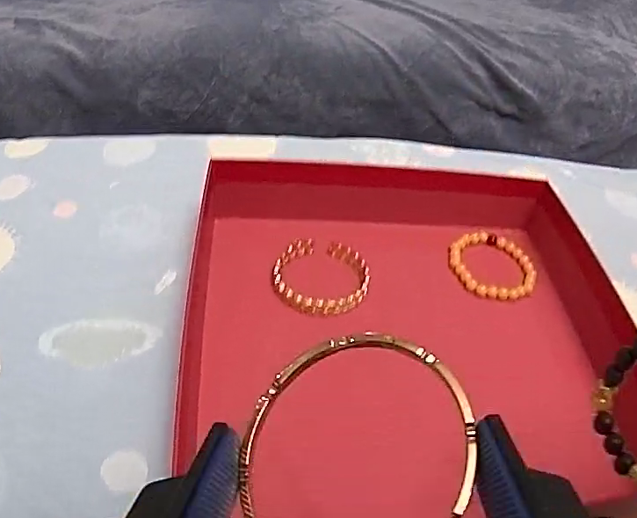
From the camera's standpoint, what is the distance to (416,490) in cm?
24.0

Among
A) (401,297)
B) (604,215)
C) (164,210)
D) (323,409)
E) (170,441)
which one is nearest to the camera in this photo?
(170,441)

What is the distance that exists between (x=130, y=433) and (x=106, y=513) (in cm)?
4.4

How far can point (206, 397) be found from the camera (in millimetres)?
268

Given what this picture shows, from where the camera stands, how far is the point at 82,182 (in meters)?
0.395

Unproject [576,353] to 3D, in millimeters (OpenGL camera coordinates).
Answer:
(163, -59, -311)

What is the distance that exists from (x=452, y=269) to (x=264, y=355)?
143mm

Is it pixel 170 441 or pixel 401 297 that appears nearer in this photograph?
pixel 170 441

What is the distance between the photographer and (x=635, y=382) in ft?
0.851

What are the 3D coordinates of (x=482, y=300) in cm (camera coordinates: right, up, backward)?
(10.6, -2.6, -33.9)

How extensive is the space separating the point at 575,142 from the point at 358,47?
1.459ft

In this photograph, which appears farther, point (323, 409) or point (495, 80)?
point (495, 80)

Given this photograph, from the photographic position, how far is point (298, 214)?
37.5cm

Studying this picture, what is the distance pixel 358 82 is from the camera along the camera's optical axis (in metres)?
0.838

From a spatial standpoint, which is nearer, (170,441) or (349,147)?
(170,441)

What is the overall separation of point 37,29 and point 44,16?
48 millimetres

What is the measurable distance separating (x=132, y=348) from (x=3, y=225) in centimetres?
16.2

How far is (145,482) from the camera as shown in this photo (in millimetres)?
231

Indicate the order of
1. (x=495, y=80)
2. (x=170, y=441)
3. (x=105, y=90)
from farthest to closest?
(x=495, y=80) → (x=105, y=90) → (x=170, y=441)

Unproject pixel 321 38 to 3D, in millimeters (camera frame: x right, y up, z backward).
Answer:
(1, 355, -821)

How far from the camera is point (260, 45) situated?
2.643 feet

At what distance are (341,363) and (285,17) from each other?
712mm

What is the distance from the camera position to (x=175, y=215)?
1.228ft
